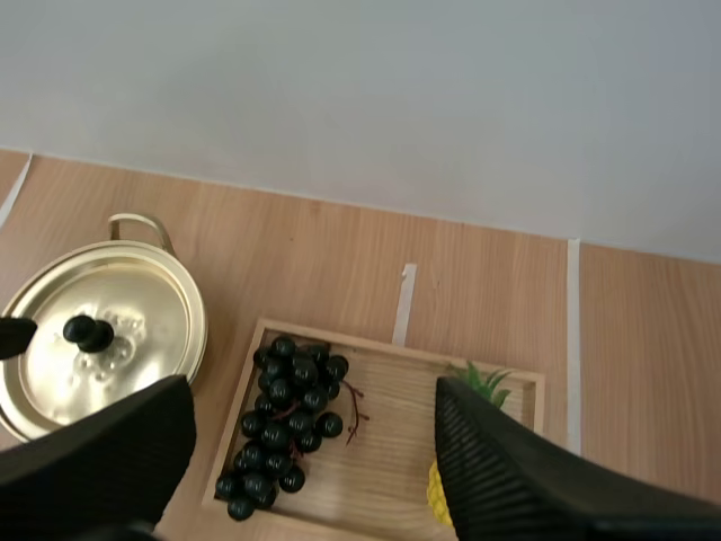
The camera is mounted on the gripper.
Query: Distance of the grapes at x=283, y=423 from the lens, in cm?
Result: About 34.0 centimeters
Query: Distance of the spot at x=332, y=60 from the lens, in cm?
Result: About 30.4 centimeters
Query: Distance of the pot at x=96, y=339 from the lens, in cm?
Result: About 32.7 centimeters
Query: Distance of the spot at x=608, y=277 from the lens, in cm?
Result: About 44.0 centimeters
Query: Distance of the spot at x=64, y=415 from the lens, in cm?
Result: About 32.5 centimeters
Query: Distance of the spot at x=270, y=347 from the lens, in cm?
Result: About 37.7 centimeters
